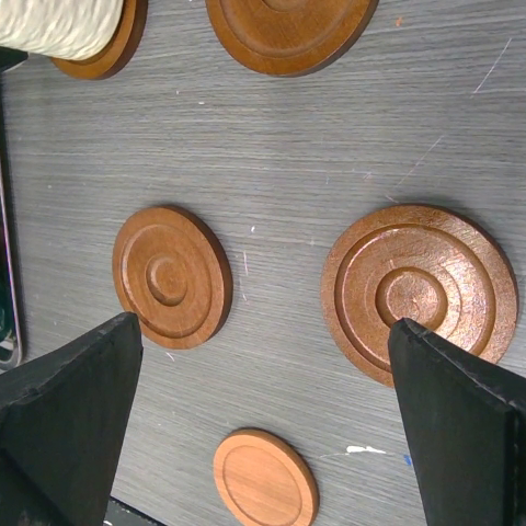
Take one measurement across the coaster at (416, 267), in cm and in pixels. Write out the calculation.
Real size ~ 10.7 cm
Opposite edges: (323, 312), (509, 269)
Apparent size = sqrt((509 - 323)**2 + (312 - 269)**2) = 191 px
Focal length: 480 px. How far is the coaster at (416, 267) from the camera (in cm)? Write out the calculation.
Distance from the camera = focal length * real size / apparent size = 480 * 10.7 / 191 = 26.9 cm
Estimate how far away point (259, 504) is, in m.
0.36
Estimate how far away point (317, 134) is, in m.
0.28
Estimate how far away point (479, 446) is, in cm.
8.6
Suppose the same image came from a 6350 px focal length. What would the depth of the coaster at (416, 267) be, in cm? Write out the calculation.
Distance from the camera = focal length * real size / apparent size = 6350 * 10.7 / 191 = 355.7 cm
